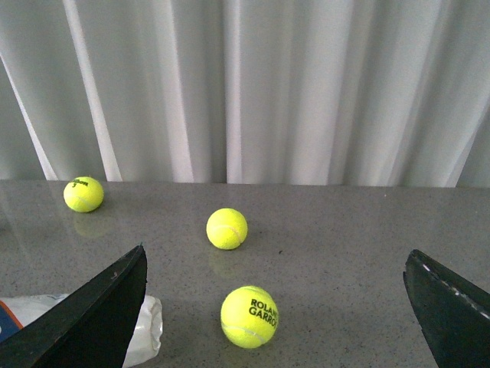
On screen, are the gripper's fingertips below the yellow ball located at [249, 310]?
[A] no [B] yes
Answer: A
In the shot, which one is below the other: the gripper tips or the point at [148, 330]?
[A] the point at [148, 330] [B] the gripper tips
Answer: A
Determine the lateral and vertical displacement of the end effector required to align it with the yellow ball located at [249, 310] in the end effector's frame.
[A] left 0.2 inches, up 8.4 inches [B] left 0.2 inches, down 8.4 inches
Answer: B
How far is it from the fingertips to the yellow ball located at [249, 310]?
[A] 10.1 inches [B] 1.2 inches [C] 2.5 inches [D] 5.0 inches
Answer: A
